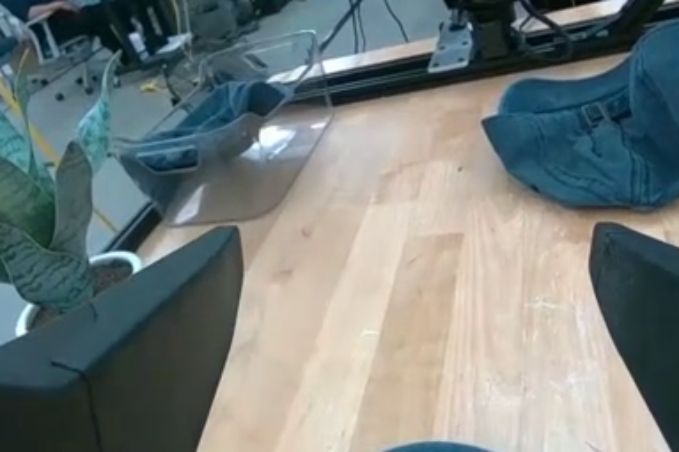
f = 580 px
> Suppose the image is mirrored so that its top and bottom trade places. Is the potted plant then on the right or left side?
left
> Which way should the gripper move sideways to back away from the potted plant, left or right, from the camera's view?
right
